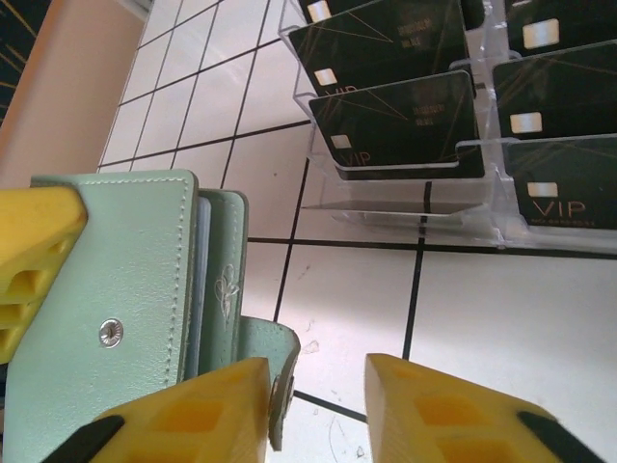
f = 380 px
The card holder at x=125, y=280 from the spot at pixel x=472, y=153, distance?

15.5 centimeters

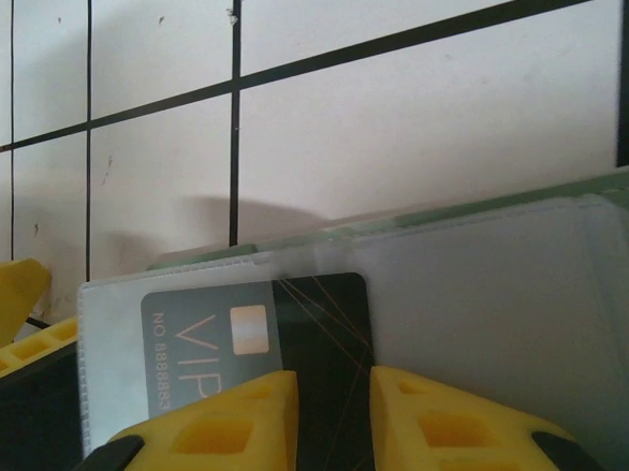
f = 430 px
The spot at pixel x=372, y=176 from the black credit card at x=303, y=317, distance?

3.7 centimeters

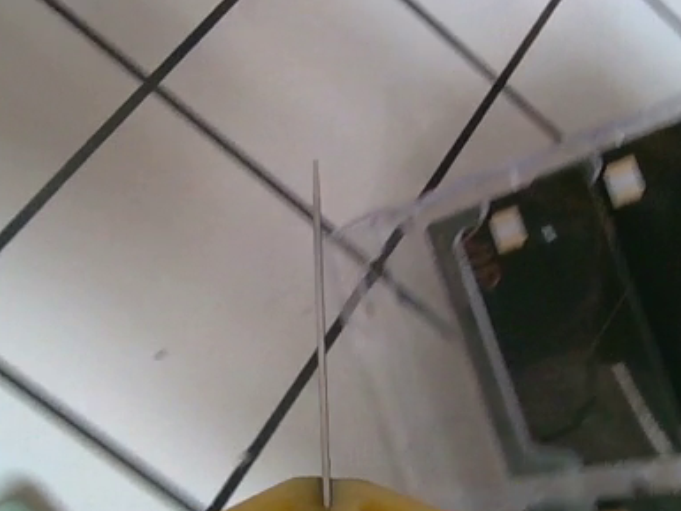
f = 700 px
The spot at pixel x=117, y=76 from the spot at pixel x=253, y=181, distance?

5.6 centimeters

